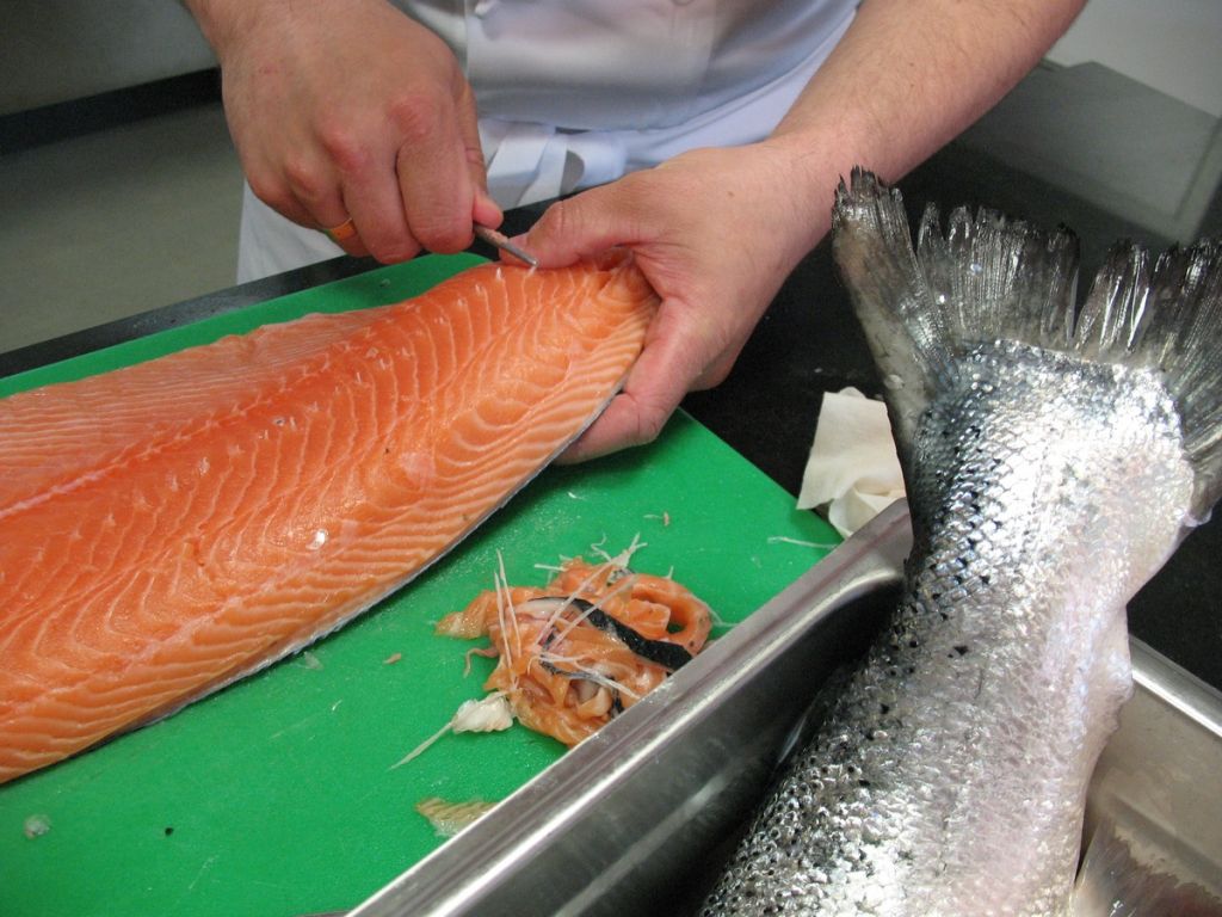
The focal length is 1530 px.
The maximum extent of the fish scrap pile at pixel (582, 642) is roughly 11.8 centimetres.
